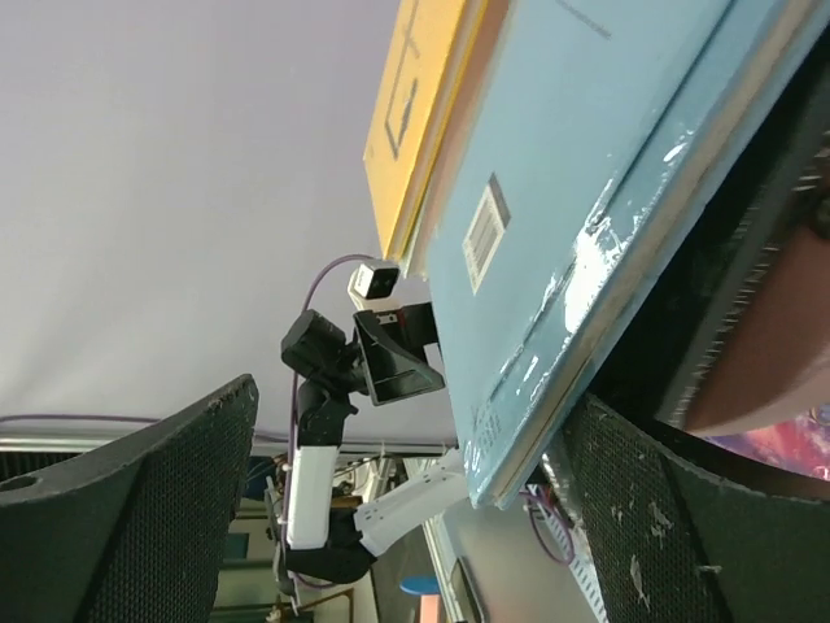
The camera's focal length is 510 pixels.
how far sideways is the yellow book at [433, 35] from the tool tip Best guess: 1.6cm right.
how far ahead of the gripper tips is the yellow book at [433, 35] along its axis 22.0cm in the pointing direction.
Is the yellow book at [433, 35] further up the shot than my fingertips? Yes.
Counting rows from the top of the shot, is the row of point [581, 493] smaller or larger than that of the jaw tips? The row number is larger for point [581, 493].
